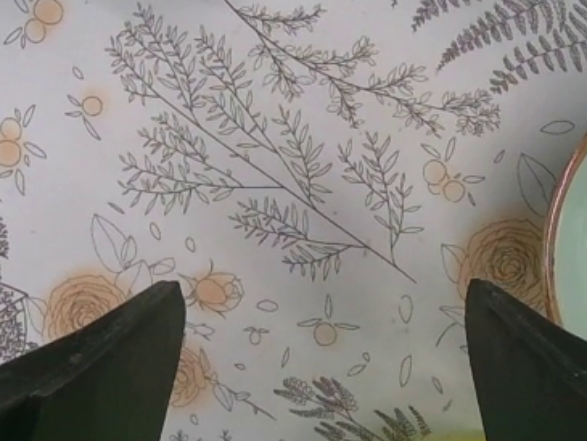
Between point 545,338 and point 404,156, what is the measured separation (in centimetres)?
14.7

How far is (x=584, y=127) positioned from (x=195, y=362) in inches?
7.01

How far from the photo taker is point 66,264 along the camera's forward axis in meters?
0.265

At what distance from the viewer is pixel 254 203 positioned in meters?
0.252

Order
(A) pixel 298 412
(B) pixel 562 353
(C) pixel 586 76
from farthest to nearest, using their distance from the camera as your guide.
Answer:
(A) pixel 298 412
(C) pixel 586 76
(B) pixel 562 353

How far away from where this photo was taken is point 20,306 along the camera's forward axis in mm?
269

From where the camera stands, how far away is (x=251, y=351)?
25.5 cm

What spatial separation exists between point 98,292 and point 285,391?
0.086 metres

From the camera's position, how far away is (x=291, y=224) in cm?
25.0

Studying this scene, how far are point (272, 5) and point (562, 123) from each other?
120 millimetres

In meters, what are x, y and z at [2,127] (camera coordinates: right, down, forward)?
(-0.120, -0.038, 0.266)

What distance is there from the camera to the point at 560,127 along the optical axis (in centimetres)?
23.4

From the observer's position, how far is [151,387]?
0.125 meters

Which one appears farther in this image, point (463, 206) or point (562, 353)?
point (463, 206)

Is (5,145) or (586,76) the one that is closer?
(586,76)

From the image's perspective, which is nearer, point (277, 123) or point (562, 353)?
point (562, 353)

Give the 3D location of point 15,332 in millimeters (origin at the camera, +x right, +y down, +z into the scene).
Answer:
(-116, 47, 269)

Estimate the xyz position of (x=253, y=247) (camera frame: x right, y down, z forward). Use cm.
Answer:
(-1.6, 1.0, 25.3)

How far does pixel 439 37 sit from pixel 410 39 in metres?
0.011

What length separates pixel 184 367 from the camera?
26.0 centimetres

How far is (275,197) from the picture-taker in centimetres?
25.1

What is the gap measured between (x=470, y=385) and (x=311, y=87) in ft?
0.432

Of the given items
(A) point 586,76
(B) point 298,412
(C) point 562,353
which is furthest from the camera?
(B) point 298,412
